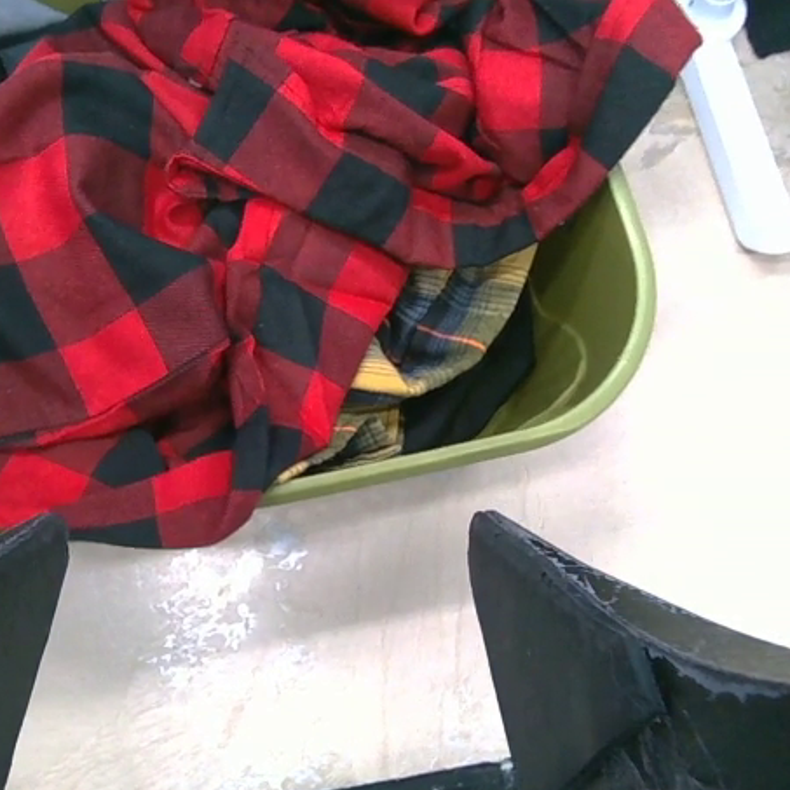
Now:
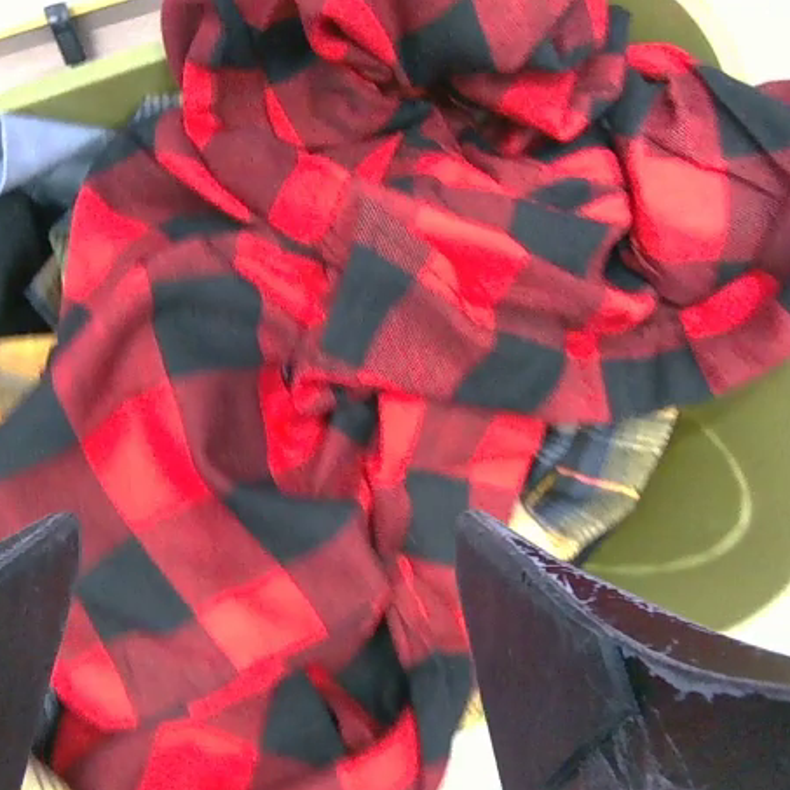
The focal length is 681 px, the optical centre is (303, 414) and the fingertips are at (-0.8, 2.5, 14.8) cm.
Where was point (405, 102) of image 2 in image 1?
[302, 6]
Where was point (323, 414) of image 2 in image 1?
[198, 212]
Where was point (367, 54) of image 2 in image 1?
out of view
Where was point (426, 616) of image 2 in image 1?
[263, 387]
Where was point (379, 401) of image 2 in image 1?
[245, 206]
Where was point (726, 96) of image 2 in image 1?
out of view
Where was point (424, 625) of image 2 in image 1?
[261, 396]
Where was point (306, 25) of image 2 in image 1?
out of view
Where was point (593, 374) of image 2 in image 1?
[444, 229]
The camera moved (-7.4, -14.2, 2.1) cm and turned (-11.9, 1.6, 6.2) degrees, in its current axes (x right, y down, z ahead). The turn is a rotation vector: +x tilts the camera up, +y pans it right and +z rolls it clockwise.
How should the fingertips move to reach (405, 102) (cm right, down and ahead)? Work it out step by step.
Match in image 1: (302, 6)
Lens distortion: small
With the camera's turn undone = (302, 6) rotated by (11.9, -1.6, -6.2) degrees = (221, -214)
Disparity in y = -214 - 102 = -316 px
Pixels from centre = -214 - 414 = -628 px
Depth = (focal length * move down - pixels from centre * move ahead) / disparity = (681 * (-14.2) - (-628) * 2.1) / (-316) = (-9670.2 - (-1318.8)) / (-316) = -8351.4 / (-316) = 26.4 cm
Right of the camera = (x - centre x) * depth / focal length = (405 - 303) * 26.4 / 681 = 4.0 cm
Down from the camera = (y - centre y) * depth / focal length = (102 - 414) * 26.4 / 681 = -12.1 cm
From the fingertips = (right, down, depth) - fingertips = (4.0, -12.1, 26.4) - (-0.8, 2.5, 14.8) = (4.8, -14.6, 11.6) cm
Would the fingertips close on that exact spot? no
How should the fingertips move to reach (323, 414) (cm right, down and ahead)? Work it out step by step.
Match in image 1: (198, 212)
Lens distortion: small
With the camera's turn undone = (198, 212) rotated by (11.9, -1.6, -6.2) degrees = (137, 60)
Disparity in y = 60 - 414 = -354 px
Pixels from centre = 60 - 414 = -354 px
Depth = (focal length * move down - pixels from centre * move ahead) / disparity = (681 * (-14.2) - (-354) * 2.1) / (-354) = (-9670.2 - (-743.4)) / (-354) = -8926.8 / (-354) = 25.2 cm
Right of the camera = (x - centre x) * depth / focal length = (323 - 303) * 25.2 / 681 = 0.7 cm
Down from the camera = (y - centre y) * depth / focal length = (414 - 414) * 25.2 / 681 = 0.0 cm
From the fingertips = (right, down, depth) - fingertips = (0.7, 0.0, 25.2) - (-0.8, 2.5, 14.8) = (1.5, -2.5, 10.4) cm
Would the fingertips close on that exact spot? no
